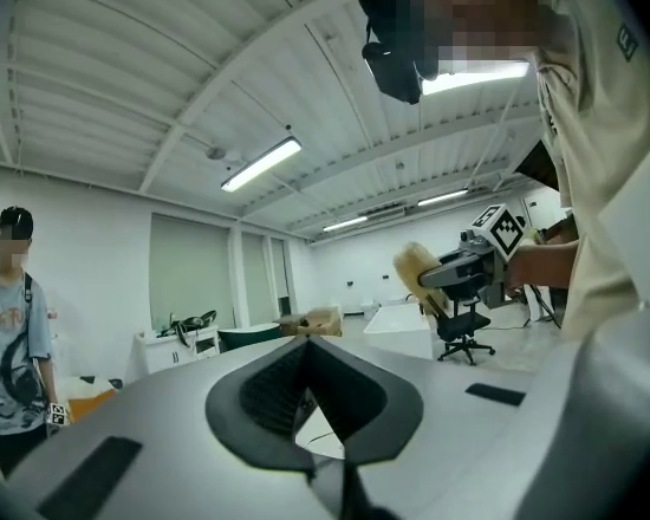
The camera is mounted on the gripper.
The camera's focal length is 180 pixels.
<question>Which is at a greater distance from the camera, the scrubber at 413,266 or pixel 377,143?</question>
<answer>Pixel 377,143, it's more distant.</answer>
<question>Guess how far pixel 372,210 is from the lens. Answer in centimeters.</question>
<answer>Around 481 cm.</answer>
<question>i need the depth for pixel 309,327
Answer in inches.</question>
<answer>Close to 128 in.</answer>
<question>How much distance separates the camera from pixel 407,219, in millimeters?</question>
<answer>Around 4747 mm.</answer>
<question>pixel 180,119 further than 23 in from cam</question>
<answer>Yes</answer>
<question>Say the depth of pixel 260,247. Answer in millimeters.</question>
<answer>I'd say 4309 mm.</answer>
